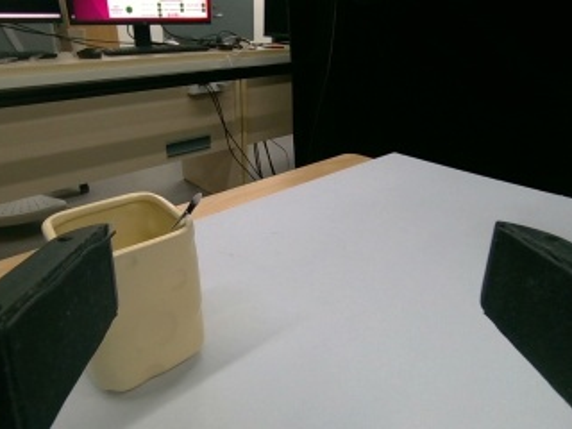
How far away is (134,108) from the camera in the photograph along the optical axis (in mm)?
1418

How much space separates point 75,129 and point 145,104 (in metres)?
0.27

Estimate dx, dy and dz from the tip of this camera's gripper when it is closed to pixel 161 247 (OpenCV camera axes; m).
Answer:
(-0.076, 0.012, 0.116)

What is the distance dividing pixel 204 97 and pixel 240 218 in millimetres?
1242

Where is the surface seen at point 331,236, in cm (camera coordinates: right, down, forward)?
(5.2, 2.6, 45.9)

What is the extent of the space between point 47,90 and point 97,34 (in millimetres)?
969

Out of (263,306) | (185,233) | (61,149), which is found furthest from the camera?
(61,149)

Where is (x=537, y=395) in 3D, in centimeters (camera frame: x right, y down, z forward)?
(16.6, 12.1, 26.9)

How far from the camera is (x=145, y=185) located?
86.24 inches

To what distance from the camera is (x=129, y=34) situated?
1748 millimetres

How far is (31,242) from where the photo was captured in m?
1.57

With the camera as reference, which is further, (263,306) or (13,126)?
(13,126)

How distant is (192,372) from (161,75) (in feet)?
3.41

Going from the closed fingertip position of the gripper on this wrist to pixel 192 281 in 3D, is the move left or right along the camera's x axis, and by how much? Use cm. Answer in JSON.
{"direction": "left", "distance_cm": 6.4}

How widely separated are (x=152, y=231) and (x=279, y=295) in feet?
0.43

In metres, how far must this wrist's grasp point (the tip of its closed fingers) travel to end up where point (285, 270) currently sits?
0.28

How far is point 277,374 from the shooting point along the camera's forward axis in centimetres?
27.7

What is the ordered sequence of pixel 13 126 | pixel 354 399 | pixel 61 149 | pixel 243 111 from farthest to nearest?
pixel 243 111 > pixel 61 149 > pixel 13 126 > pixel 354 399

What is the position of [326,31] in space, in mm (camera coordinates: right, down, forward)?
(150, -691, 1475)

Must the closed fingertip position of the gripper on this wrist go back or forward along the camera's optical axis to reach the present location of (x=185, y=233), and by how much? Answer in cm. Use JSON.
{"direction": "forward", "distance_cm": 12.4}

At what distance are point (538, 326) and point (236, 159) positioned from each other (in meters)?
1.77

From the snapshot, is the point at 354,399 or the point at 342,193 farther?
the point at 342,193

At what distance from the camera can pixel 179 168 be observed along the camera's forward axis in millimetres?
2444

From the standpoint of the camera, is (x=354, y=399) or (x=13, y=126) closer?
(x=354, y=399)

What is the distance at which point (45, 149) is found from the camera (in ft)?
4.13

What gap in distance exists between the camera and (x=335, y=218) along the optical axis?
1.643 feet

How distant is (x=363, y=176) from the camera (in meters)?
0.64
